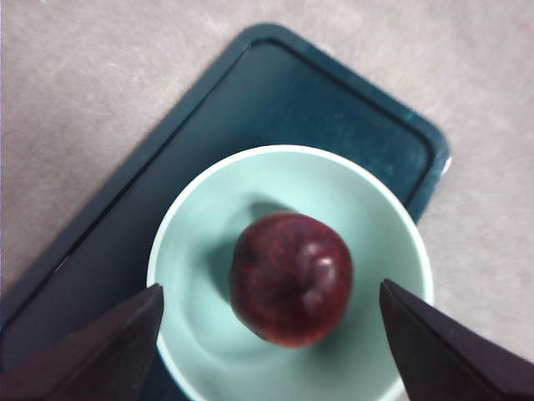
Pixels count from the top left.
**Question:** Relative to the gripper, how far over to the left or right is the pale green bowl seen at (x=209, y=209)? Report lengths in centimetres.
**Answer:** Left: 3.4 centimeters.

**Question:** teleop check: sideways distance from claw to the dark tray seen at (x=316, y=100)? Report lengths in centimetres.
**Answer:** Right: 2.8 centimeters.

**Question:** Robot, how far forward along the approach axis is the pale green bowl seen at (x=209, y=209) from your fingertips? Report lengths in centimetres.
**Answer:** About 7.4 centimeters.

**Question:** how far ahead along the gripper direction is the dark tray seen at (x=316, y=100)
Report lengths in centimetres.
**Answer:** About 15.9 centimeters.

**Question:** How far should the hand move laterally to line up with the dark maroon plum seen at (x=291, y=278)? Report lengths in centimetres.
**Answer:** Right: 0.7 centimeters.

